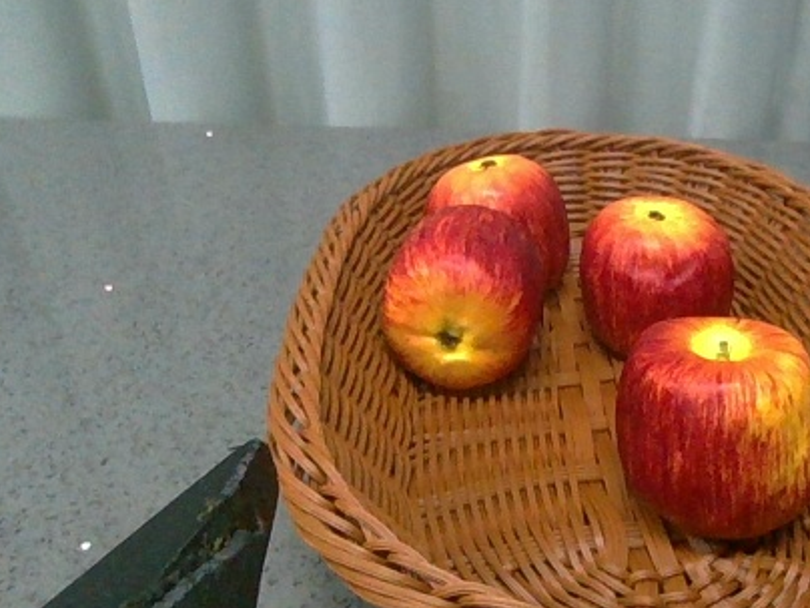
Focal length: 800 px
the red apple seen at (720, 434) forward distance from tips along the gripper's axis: 10.5 centimeters.
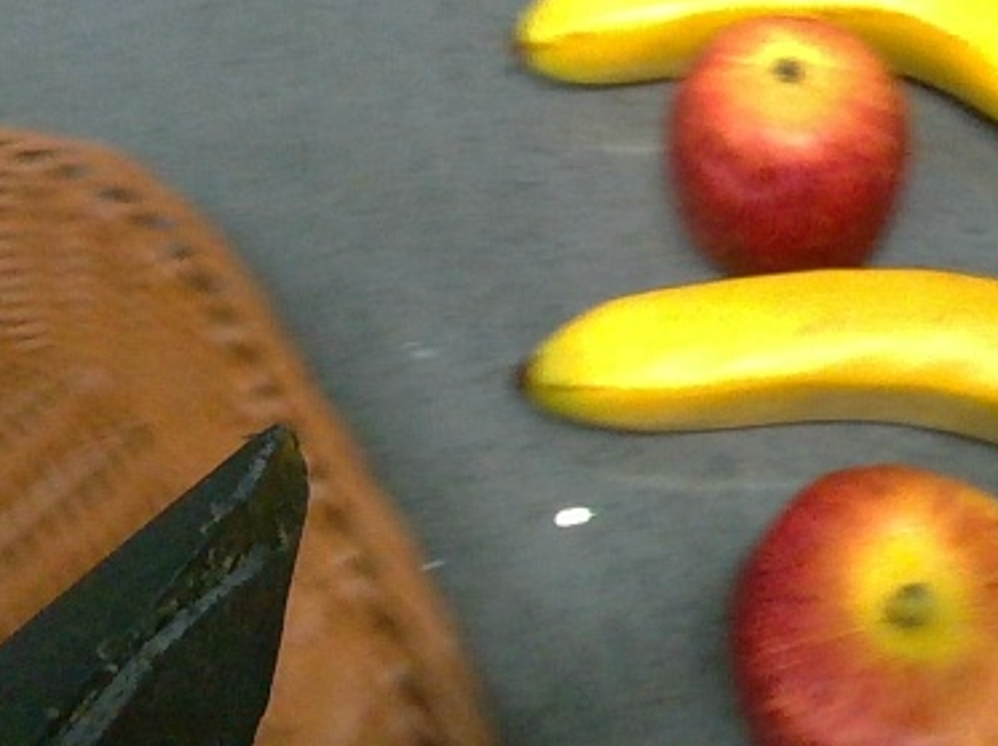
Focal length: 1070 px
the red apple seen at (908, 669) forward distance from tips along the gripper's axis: 4.7 centimeters.
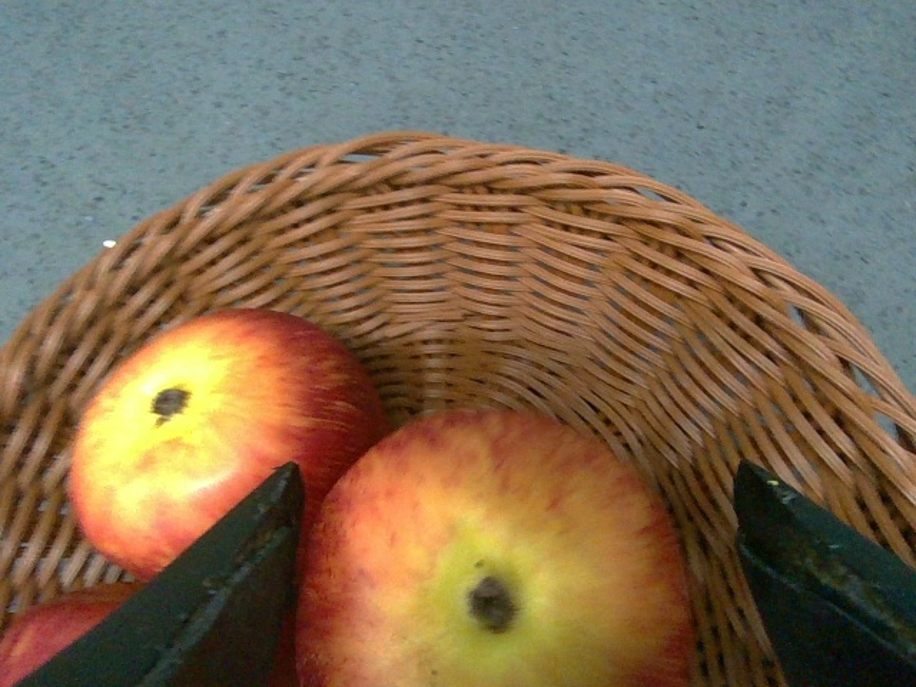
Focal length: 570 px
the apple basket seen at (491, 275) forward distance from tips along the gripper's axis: 9.3 centimeters.
